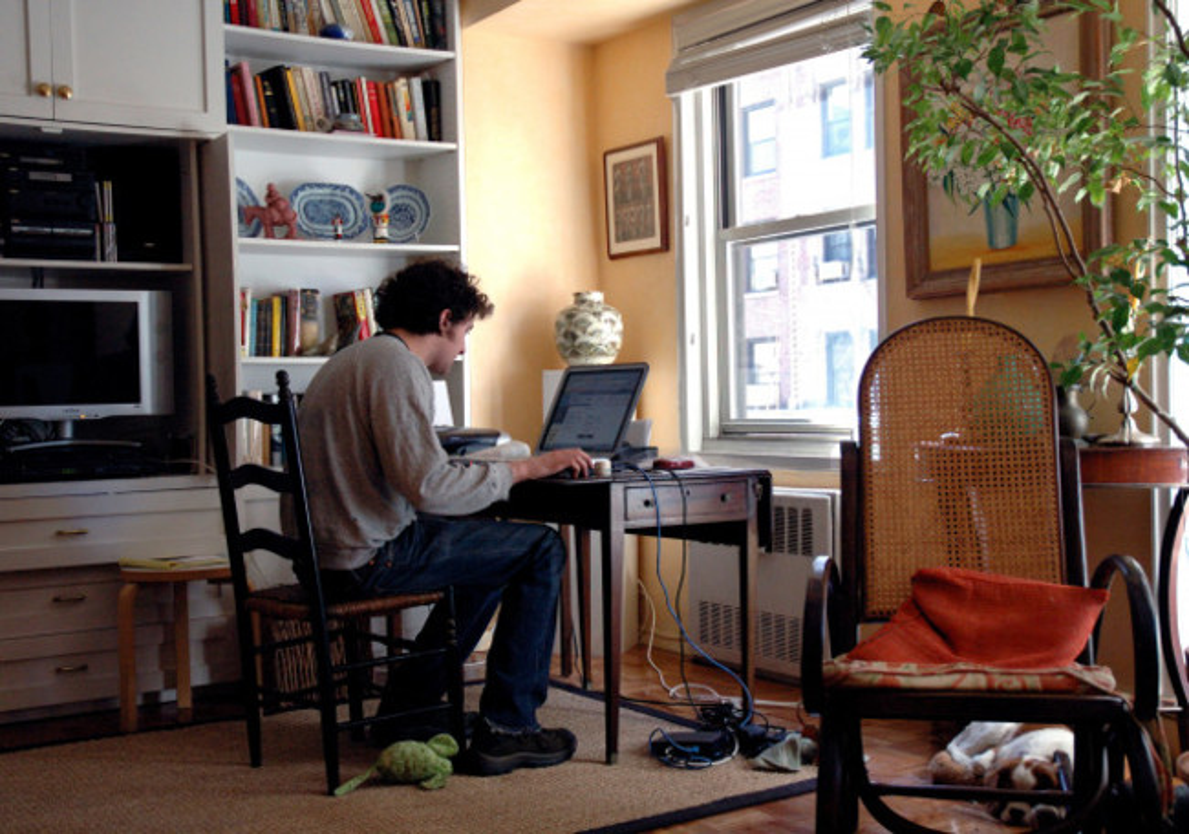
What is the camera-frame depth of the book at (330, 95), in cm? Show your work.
Edge pixels: (325, 71), (332, 125)
Real size across the line of sight ~ 18.4 cm
Apparent size = sqrt((332 - 325)**2 + (125 - 71)**2) = 54 px
Focal length ~ 1320 px
Depth = focal length * real size / apparent size = 1320 * 18.4 / 54 = 449.8 cm
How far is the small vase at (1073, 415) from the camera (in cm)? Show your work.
Edge pixels: (1071, 385), (1075, 439)
Real size across the line of sight ~ 12.6 cm
Apparent size = sqrt((1075 - 1071)**2 + (439 - 385)**2) = 54 px
Depth = focal length * real size / apparent size = 1320 * 12.6 / 54 = 308.0 cm
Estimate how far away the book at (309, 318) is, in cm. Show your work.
Edge pixels: (309, 288), (309, 356)
Real size across the line of sight ~ 22.6 cm
Apparent size = 356 - 288 = 68 px
Depth = focal length * real size / apparent size = 1320 * 22.6 / 68 = 438.7 cm
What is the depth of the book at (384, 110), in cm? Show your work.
Edge pixels: (383, 83), (389, 138)
Real size across the line of sight ~ 19.0 cm
Apparent size = sqrt((389 - 383)**2 + (138 - 83)**2) = 55 px
Depth = focal length * real size / apparent size = 1320 * 19.0 / 55 = 456.0 cm
